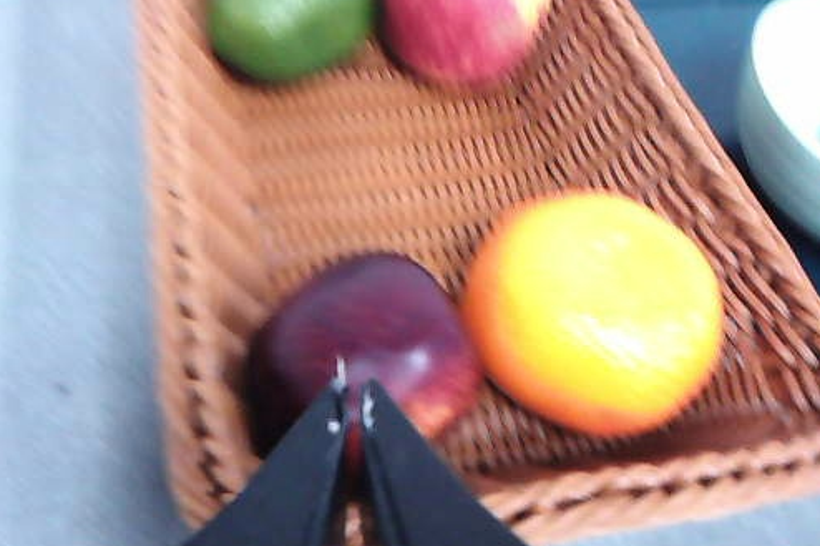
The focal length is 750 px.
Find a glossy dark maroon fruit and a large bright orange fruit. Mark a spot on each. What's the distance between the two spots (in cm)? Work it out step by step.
Glossy dark maroon fruit: at (374, 312), depth ≈ 20.5 cm
Large bright orange fruit: at (591, 307), depth ≈ 21.6 cm
Gap across the image ≈ 6.2 cm
Depth gap = 21.6 - 20.5 = 1.1 cm
Straight-line distance = √(gap across the image² + depth gap²) = √(6.2² + 1.1²) = 6.3 cm
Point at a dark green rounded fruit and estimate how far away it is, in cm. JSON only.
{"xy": [292, 5], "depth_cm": 30.0}
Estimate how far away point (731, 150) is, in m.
0.359
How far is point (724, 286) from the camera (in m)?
0.252
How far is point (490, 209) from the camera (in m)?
0.309
